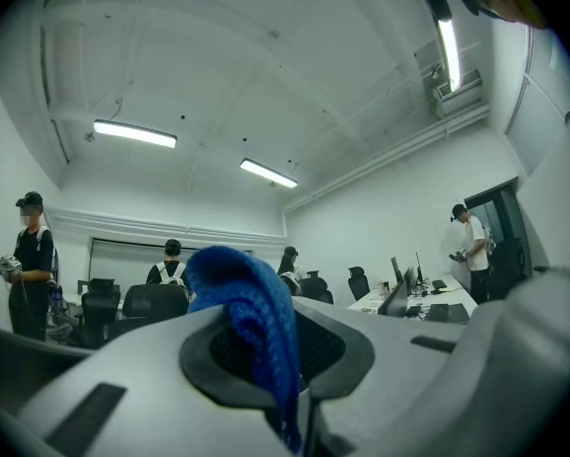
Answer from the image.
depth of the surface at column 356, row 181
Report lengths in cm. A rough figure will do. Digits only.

293

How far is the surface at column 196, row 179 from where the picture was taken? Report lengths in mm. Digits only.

2763

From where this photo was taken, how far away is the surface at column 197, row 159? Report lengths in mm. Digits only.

2171

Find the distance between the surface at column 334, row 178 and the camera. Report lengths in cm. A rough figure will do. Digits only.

320

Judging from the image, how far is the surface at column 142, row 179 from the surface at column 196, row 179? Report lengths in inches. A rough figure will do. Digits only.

44

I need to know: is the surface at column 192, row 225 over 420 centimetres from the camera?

No.

